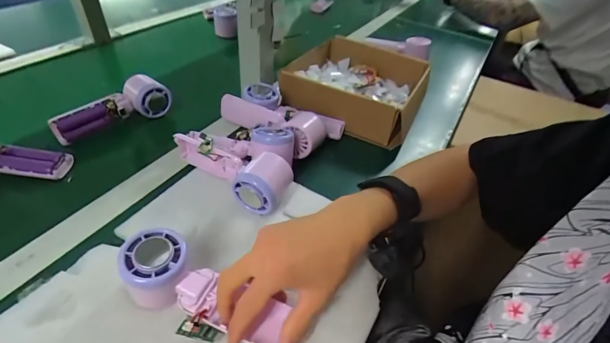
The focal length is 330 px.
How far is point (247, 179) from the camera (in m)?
0.392
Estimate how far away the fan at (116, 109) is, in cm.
51.4
